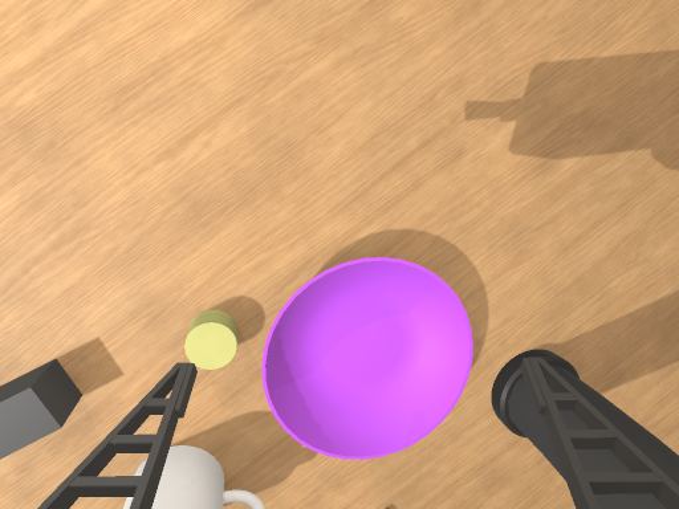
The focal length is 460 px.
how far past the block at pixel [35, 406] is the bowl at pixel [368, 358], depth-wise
9.4 centimeters
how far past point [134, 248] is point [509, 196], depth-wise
5.6 centimeters
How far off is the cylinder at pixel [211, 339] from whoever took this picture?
36.7 centimeters
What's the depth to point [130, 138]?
35.1 centimeters
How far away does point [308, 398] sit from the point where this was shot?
41.4 centimeters
